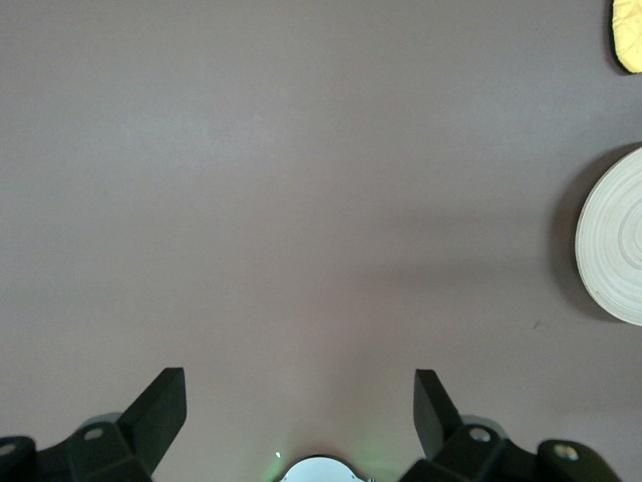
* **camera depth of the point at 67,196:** 63 cm.
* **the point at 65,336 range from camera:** 67 cm.
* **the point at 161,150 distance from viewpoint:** 61 cm.
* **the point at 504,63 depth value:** 58 cm.
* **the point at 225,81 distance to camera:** 59 cm.
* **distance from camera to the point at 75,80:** 59 cm.
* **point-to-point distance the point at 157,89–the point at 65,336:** 45 cm.
